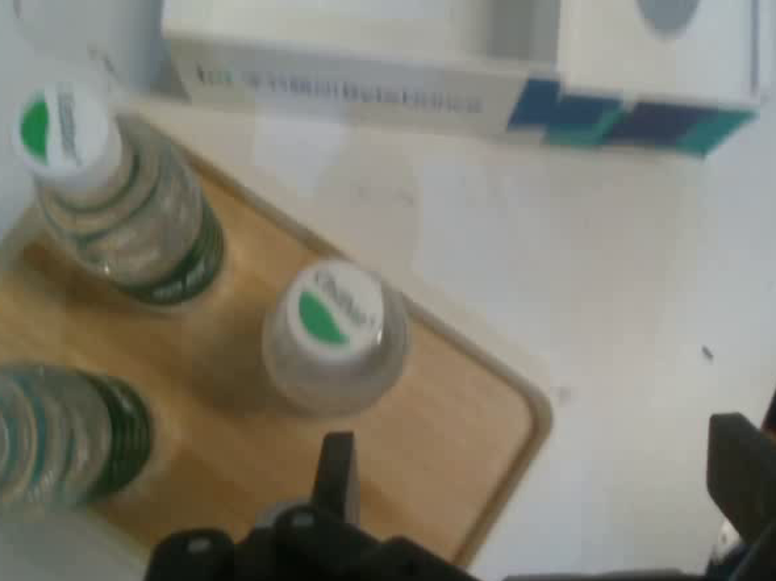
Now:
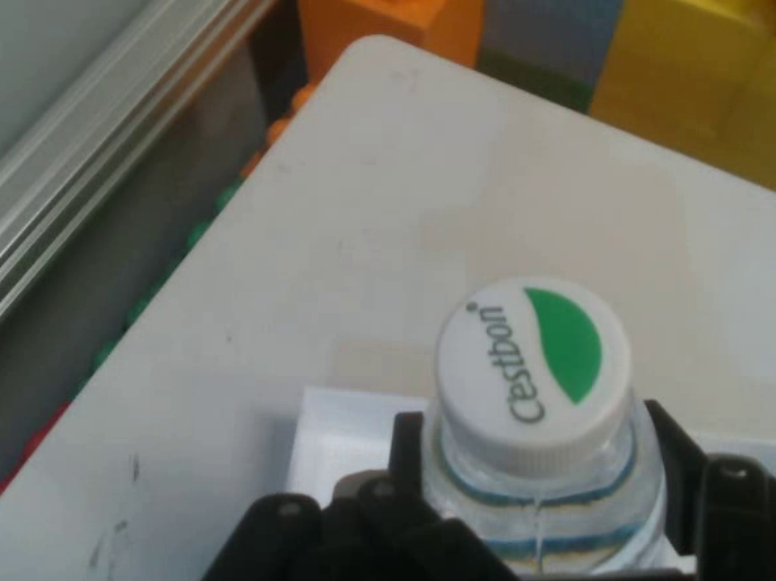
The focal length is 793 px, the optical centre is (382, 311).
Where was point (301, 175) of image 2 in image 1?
out of view
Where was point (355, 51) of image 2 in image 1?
out of view
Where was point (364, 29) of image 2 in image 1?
out of view
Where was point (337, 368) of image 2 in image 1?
out of view
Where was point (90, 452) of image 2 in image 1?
out of view
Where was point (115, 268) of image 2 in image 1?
out of view
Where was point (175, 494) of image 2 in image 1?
out of view
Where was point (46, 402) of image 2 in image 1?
out of view
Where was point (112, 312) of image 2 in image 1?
out of view
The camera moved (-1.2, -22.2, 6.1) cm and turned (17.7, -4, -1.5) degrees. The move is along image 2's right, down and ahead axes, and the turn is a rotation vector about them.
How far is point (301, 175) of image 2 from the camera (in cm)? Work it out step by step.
In image 1: out of view, so can't triangulate
Depth by eye ~ 59.6 cm
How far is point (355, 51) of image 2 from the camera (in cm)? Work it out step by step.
In image 1: out of view, so can't triangulate
Depth by eye ~ 65.4 cm
